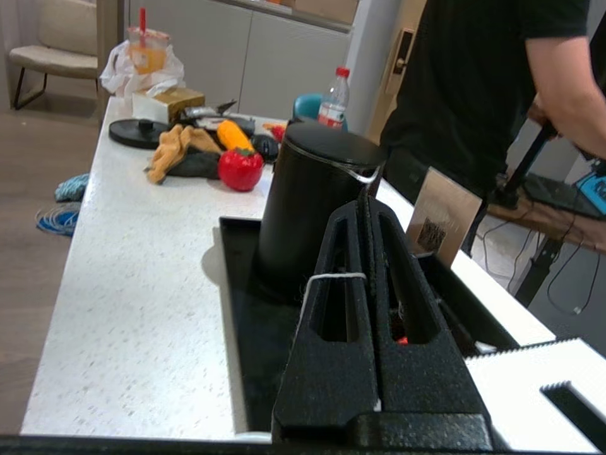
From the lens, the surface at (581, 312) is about 133.9 centimeters away.
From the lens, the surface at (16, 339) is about 134.7 centimeters away.
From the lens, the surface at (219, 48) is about 192.1 centimeters away.
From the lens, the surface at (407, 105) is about 99.6 centimeters away.
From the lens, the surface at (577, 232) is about 103.6 centimeters away.
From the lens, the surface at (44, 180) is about 228.8 centimeters away.
